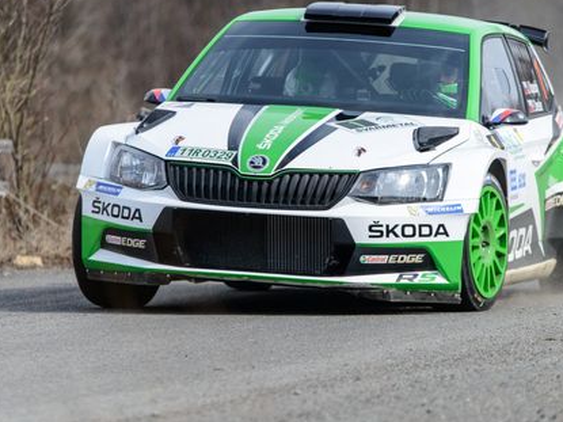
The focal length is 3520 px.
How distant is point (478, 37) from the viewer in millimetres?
20220

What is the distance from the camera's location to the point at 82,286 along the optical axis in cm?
1823

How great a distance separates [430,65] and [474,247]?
1982 mm

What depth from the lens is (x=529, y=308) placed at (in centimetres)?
1903

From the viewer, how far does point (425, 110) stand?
739 inches

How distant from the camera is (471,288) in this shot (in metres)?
17.8

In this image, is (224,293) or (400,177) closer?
(400,177)

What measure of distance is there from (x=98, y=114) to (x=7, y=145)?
31.5ft

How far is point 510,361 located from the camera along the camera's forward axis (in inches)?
554

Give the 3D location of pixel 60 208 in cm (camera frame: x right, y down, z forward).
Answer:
(-172, -2, 2743)

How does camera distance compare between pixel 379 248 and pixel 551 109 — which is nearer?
pixel 379 248

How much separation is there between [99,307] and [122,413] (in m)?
7.35

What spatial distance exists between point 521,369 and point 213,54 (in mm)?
6758

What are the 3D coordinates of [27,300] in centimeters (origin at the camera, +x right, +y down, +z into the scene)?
(-140, 49, 1939)

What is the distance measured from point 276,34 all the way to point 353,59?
80cm

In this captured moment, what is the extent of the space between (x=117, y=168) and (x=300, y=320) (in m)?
1.26

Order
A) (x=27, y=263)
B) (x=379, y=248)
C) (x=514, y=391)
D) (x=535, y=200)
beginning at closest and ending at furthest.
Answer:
1. (x=514, y=391)
2. (x=379, y=248)
3. (x=535, y=200)
4. (x=27, y=263)

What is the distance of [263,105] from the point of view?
1872cm

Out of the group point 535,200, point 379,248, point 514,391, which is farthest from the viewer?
point 535,200

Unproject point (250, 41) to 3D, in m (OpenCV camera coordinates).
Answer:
(-0.18, -0.97, 20.21)

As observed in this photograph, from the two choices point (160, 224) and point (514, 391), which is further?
point (160, 224)

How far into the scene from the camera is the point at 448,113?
18.8 metres

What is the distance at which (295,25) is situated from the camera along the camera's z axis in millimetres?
20351
